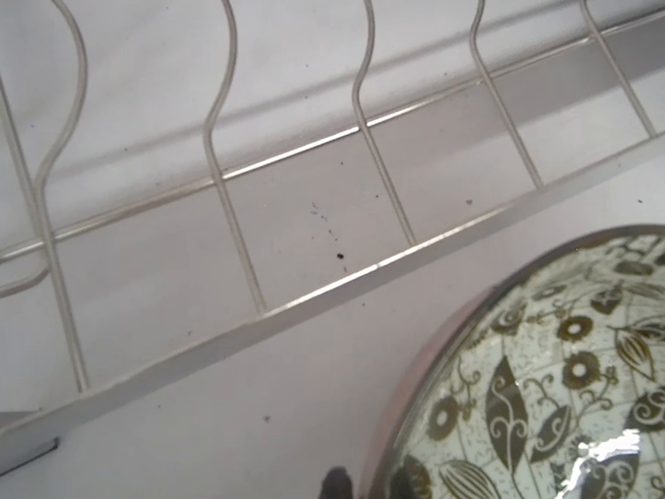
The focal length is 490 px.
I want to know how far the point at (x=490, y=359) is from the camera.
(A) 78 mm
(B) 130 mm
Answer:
(B)
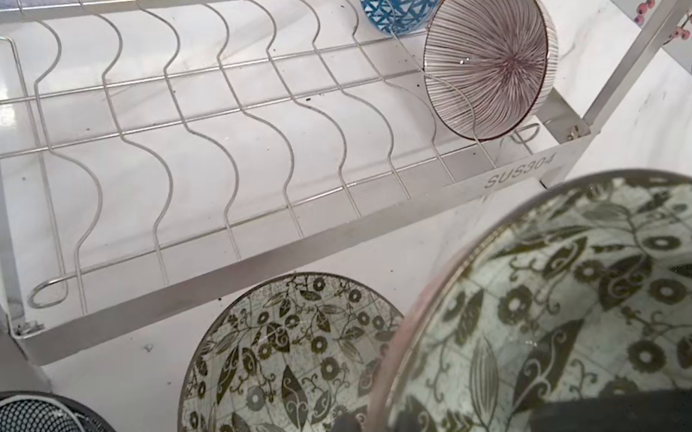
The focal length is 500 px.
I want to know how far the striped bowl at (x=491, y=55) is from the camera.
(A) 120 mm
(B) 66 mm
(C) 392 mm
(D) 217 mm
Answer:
(C)
